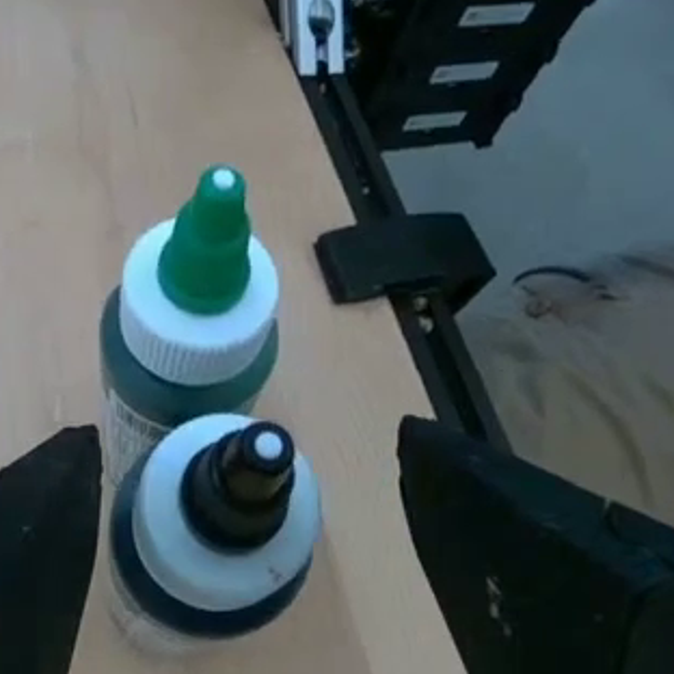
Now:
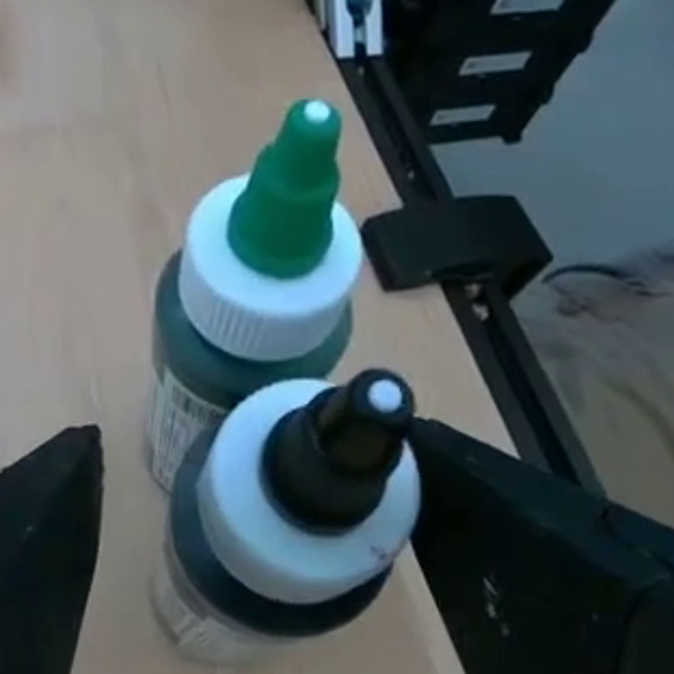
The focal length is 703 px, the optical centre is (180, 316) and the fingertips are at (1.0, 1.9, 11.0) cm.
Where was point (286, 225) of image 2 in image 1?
[205, 272]
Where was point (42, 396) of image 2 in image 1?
[9, 403]
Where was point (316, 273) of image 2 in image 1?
[237, 310]
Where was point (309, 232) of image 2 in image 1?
[227, 277]
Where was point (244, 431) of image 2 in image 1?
[166, 456]
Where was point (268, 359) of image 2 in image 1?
[197, 384]
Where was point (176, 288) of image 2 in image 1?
[116, 320]
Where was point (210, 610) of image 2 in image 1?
[141, 615]
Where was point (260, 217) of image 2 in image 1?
[182, 265]
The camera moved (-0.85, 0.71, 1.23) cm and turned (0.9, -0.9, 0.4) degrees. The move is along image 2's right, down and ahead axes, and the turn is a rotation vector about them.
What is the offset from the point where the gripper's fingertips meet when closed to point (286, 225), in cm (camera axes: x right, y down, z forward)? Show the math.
Match in image 1: (205, 272)
Lens distortion: small
Corrected for the turn = (205, 272) rotated by (-0.9, 0.9, -0.4) degrees = (216, 283)
Disparity in x = 216 - 286 = -70 px
Pixels from centre = 216 - 180 = 36 px
Depth = (focal length * move right - pixels from centre * move ahead) / disparity = (703 * (-0.85) - 36 * 1.23) / (-70) = (-597.55 - 44.28) / (-70) = -641.83 / (-70) = 9.2 cm
Right of the camera = (x - centre x) * depth / focal length = (286 - 180) * 9.2 / 703 = 1.4 cm
Down from the camera = (y - centre y) * depth / focal length = (225 - 316) * 9.2 / 703 = -1.2 cm
Offset = (right, down, depth) - fingertips = (1.4, -1.2, 9.2) - (1.0, 1.9, 11.0) = (0.4, -3.1, -1.8) cm
Between the fingers? no
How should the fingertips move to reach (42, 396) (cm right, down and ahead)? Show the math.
Match in image 1: (9, 403)
Lens distortion: small
Corrected for the turn = (9, 403) rotated by (-0.9, 0.9, -0.4) degrees = (21, 415)
Disparity in x = 21 - 42 = -21 px
Pixels from centre = 21 - 180 = -159 px
Depth = (focal length * move right - pixels from centre * move ahead) / disparity = (703 * (-0.85) - (-159) * 1.23) / (-21) = (-597.55 - (-195.57)) / (-21) = -401.98 / (-21) = 19.1 cm
Right of the camera = (x - centre x) * depth / focal length = (42 - 180) * 19.1 / 703 = -3.7 cm
Down from the camera = (y - centre y) * depth / focal length = (396 - 316) * 19.1 / 703 = 2.2 cm
Offset = (right, down, depth) - fingertips = (-3.7, 2.2, 19.1) - (1.0, 1.9, 11.0) = (-4.7, 0.3, 8.1) cm
Between the fingers? no
